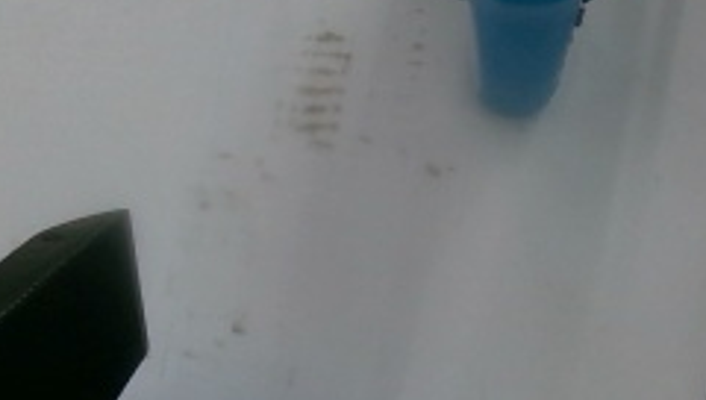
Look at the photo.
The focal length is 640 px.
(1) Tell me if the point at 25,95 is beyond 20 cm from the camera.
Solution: Yes.
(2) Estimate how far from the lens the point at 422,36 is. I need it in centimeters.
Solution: 38.0 cm.
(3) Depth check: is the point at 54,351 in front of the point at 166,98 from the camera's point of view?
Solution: Yes.
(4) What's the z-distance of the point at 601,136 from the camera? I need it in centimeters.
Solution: 35.5 cm.
